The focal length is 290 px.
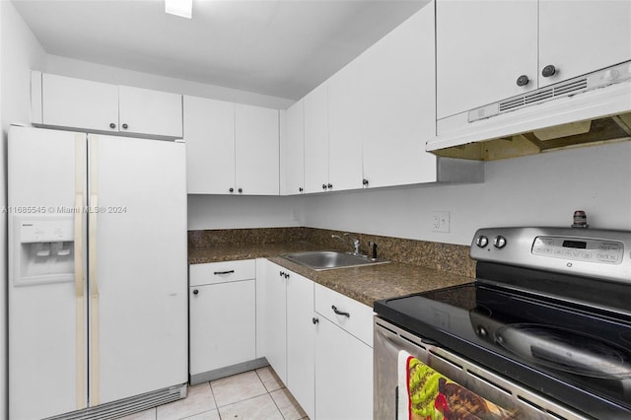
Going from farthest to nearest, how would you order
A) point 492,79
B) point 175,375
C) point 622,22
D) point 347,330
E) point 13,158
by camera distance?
point 175,375, point 13,158, point 347,330, point 492,79, point 622,22

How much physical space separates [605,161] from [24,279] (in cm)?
273

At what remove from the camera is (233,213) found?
2844mm

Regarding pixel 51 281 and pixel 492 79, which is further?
pixel 51 281

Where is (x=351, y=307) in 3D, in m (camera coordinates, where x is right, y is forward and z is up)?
(0.16, 1.27, -0.42)

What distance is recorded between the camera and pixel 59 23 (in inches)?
72.6

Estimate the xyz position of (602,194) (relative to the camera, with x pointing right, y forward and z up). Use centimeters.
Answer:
(102, 103, 5)

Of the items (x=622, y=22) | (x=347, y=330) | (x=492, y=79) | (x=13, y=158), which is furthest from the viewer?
(x=13, y=158)

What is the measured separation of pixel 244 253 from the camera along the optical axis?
2264 mm

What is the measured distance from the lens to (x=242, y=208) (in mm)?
2889

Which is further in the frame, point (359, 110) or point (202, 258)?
point (202, 258)

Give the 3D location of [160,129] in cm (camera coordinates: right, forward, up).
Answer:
(-119, 223, 61)

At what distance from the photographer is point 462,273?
1478 mm

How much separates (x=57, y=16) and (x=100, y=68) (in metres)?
0.62

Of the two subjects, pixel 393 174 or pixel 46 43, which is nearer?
pixel 393 174

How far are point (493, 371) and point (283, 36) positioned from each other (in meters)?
2.13

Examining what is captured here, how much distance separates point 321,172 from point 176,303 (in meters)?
1.33

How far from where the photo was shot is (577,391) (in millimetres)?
562

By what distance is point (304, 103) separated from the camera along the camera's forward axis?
91.2 inches

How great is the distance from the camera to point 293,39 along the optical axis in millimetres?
2027

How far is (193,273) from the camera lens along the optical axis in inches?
81.8

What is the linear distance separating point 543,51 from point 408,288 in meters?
0.96

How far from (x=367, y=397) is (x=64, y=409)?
5.83ft
